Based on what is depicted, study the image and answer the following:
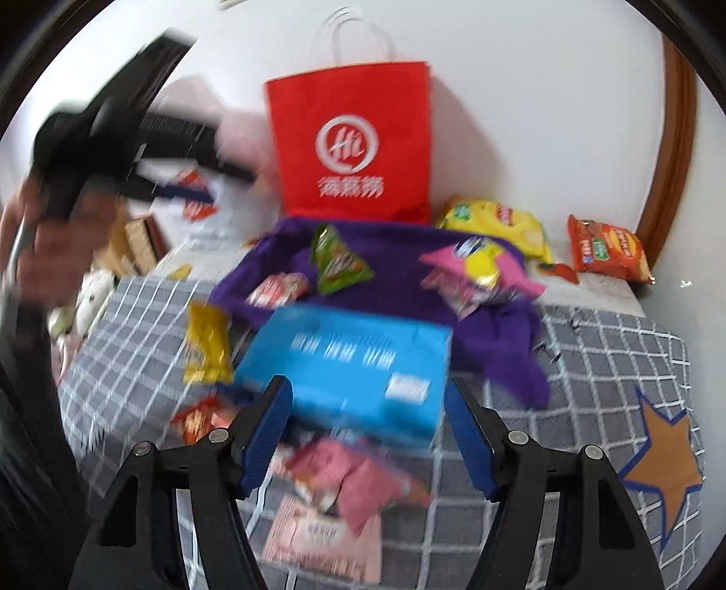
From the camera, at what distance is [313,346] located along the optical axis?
0.207m

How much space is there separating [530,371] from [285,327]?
21.5cm

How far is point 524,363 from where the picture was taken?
21.5 cm

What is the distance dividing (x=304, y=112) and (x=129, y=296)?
16.26 inches

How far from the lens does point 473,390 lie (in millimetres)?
234

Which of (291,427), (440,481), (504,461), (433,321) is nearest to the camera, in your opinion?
(504,461)

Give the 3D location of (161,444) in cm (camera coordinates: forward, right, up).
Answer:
(19.3, -20.2, -13.1)

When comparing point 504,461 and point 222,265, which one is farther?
point 222,265

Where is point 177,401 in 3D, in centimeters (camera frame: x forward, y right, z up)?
(23.2, -20.1, -9.7)

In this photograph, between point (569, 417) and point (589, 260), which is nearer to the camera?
point (569, 417)

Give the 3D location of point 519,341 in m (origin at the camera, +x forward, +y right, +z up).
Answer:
(0.226, 0.136, -0.029)

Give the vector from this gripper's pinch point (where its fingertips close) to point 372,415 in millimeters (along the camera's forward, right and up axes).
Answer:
(41, 1, -31)

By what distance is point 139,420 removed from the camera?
0.208 metres

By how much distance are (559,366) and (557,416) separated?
0.058 meters

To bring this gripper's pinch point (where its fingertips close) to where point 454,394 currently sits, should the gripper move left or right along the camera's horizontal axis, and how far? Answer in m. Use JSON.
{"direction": "right", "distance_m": 0.033}

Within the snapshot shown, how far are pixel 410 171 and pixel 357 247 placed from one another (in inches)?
5.34

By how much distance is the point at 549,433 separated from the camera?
18.9cm

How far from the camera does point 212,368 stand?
0.799 feet

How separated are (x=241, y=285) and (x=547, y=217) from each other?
51.8 cm

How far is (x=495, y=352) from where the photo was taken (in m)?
0.223

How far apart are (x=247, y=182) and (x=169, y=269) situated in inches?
14.59

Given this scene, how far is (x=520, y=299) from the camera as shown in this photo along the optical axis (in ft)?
0.825

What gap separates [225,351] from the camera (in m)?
0.252

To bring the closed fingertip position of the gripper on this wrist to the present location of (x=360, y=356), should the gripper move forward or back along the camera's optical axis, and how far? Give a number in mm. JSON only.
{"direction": "forward", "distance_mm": 69}

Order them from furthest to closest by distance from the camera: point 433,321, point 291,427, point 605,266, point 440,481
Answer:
point 605,266 > point 433,321 > point 291,427 > point 440,481

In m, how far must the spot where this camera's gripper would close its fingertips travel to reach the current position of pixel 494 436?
0.067
